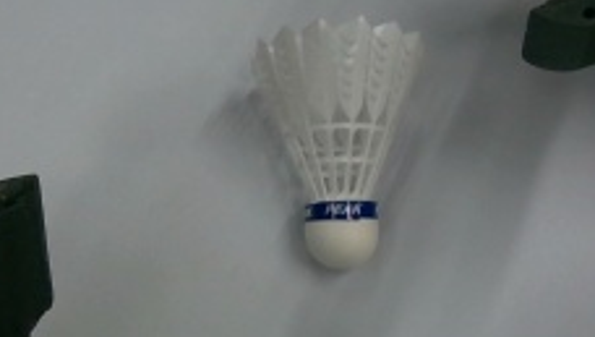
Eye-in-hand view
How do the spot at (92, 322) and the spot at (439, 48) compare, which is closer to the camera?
the spot at (92, 322)
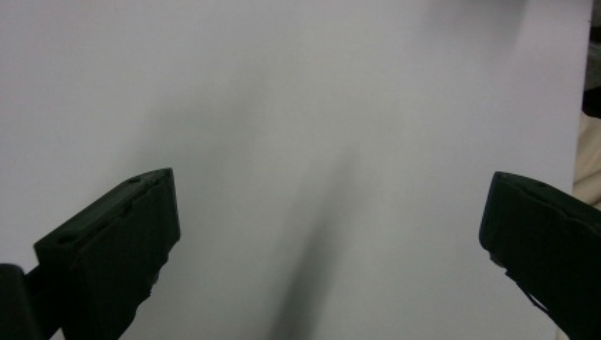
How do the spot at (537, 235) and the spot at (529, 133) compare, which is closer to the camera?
the spot at (537, 235)
